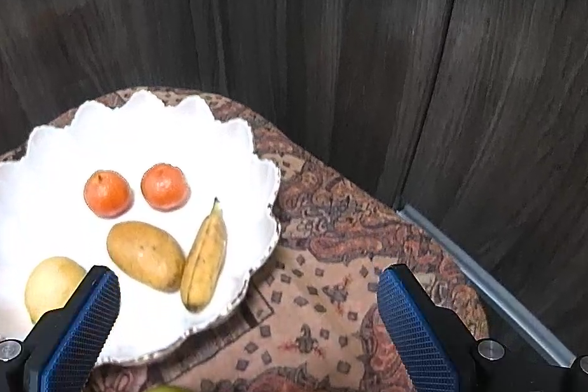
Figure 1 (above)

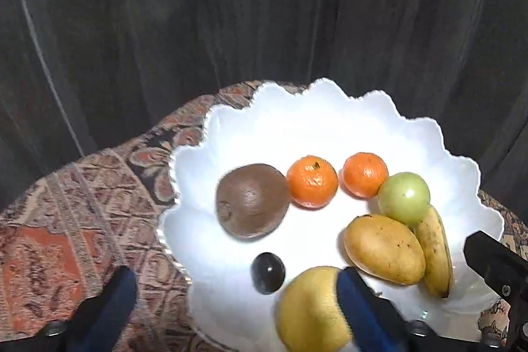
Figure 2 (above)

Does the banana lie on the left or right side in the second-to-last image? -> left
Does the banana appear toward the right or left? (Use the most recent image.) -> right
